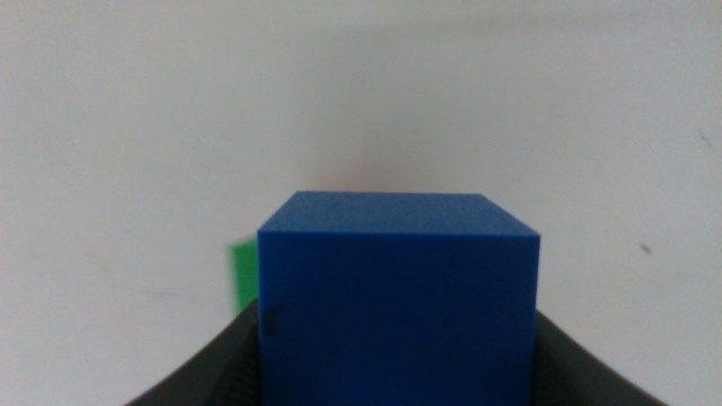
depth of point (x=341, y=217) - 12.2 cm
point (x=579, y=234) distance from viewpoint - 27.1 cm
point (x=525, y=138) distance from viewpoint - 27.2 cm
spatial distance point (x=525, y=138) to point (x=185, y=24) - 19.1 cm
